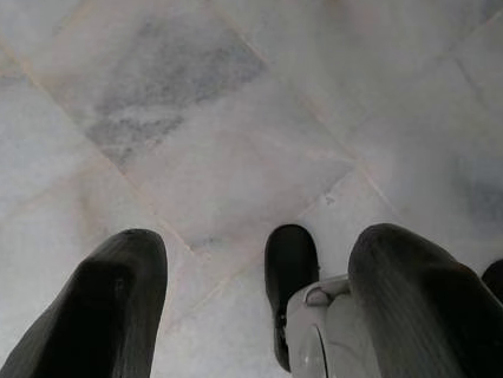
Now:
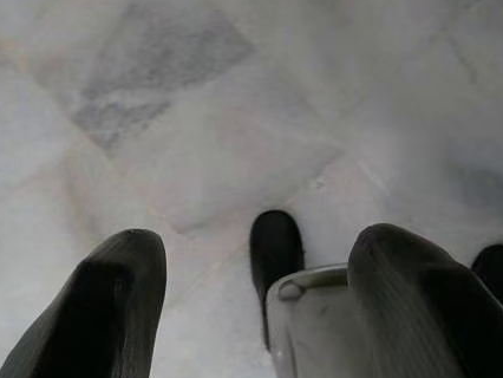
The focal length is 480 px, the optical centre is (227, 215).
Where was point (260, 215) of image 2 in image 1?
[275, 229]
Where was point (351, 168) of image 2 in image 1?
[361, 184]
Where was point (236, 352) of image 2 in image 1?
[247, 367]
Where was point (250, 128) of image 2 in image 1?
[262, 144]
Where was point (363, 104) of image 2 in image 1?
[372, 121]
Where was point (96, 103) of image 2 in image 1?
[110, 118]
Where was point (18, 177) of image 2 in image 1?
[30, 191]
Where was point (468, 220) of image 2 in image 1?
[475, 235]
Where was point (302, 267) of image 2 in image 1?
[318, 279]
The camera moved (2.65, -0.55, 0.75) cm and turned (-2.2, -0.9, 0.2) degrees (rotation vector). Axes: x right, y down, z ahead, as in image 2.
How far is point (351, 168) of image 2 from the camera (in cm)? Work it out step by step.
Same point in image 1: (361, 184)
Lens distortion: small
Without the rotation = (361, 184) rotated by (2.2, 0.9, -0.2) degrees = (369, 165)
Parallax in x = 369 - 351 = 18 px
Pixels from centre = 369 - 227 = 142 px
Depth = (focal length * move right - pixels from centre * move ahead) / parallax = (480 * 2.65 - 142 * 0.75) / 18 = (1272 - 106.5) / 18 = 1165.5 / 18 = 64.8 cm
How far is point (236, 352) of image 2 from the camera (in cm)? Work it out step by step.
Same point in image 1: (247, 367)
Lens distortion: small
Without the rotation = (247, 367) rotated by (2.2, 0.9, -0.2) degrees = (255, 347)
Parallax in x = 255 - 236 = 19 px
Pixels from centre = 255 - 227 = 28 px
Depth = (focal length * move right - pixels from centre * move ahead) / parallax = (480 * 2.65 - 28 * 0.75) / 19 = (1272 - 21) / 19 = 1251 / 19 = 65.8 cm
